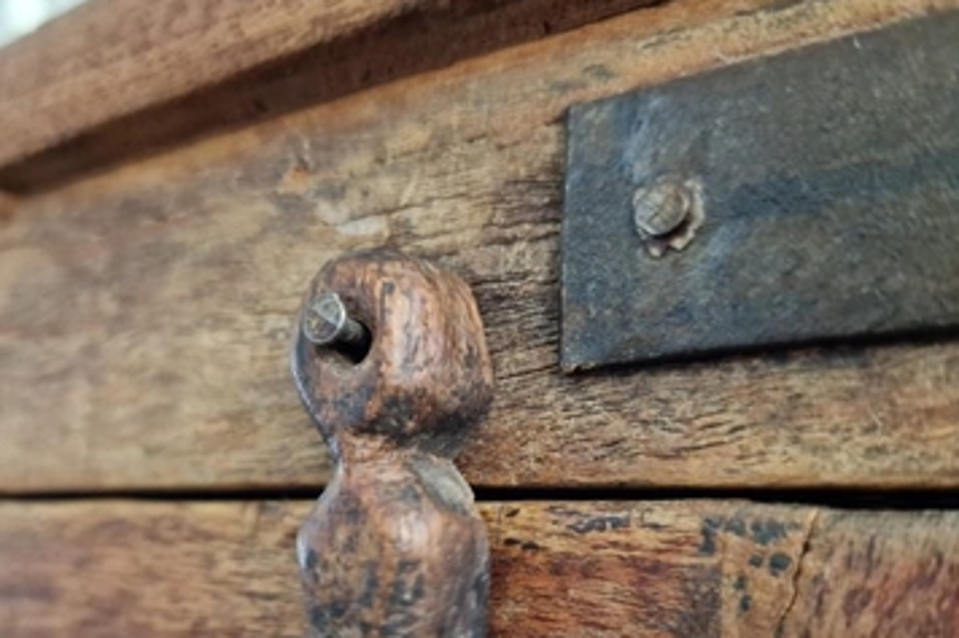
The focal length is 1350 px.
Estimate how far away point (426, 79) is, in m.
0.192
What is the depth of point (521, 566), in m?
0.179
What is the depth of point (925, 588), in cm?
15.3
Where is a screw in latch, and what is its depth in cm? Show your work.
Location: (666, 214)
Edge pixels: (661, 257), (669, 176)
Span in the image = sqrt((669 - 661)**2 + (257 - 176)**2) = 81 px
Real span ~ 1.0 cm
Distance = focal length * real span / span in the image = 1350 * 1.0 / 81 = 16.7 cm
